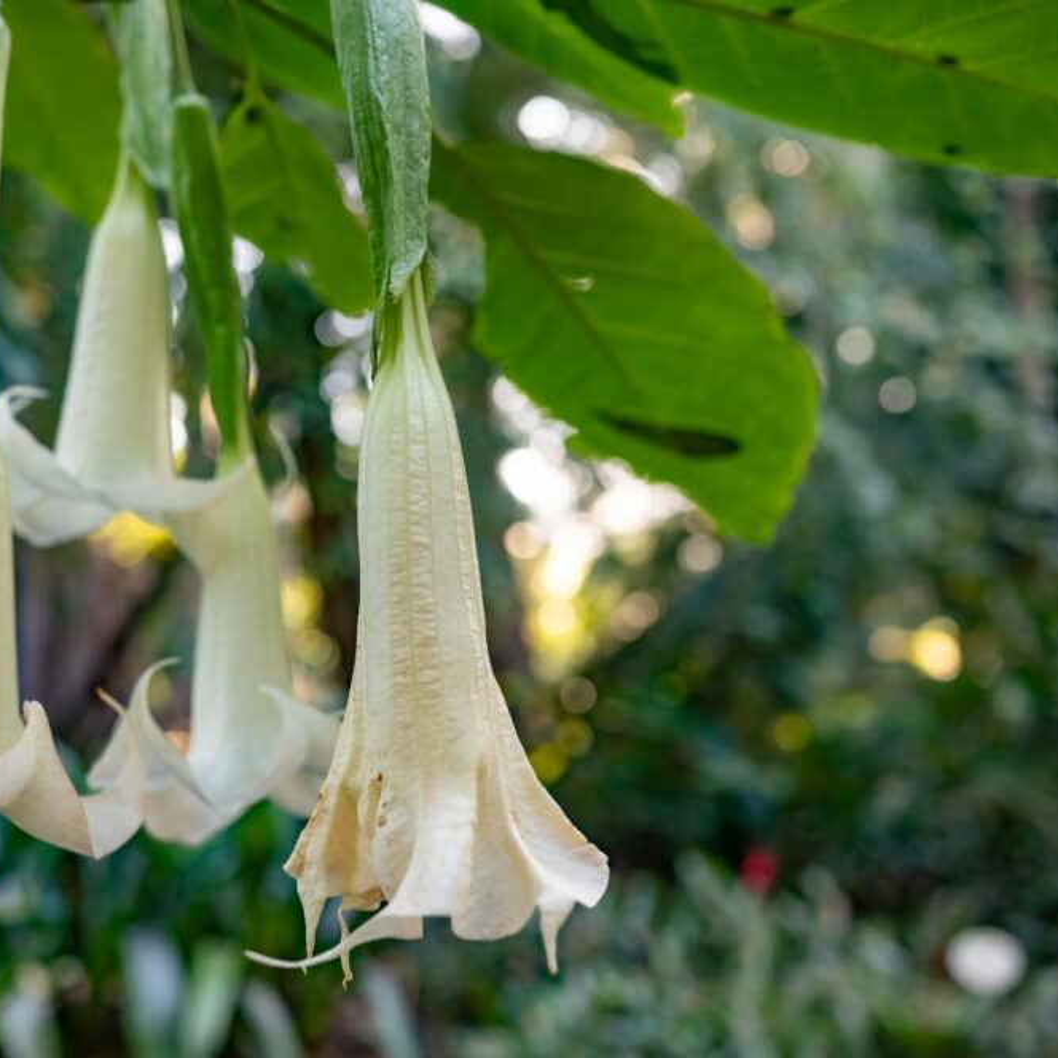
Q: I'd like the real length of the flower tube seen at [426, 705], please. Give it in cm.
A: About 17.1 centimeters.
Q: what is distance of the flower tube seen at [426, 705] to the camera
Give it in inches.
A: Maybe 20.6 inches.
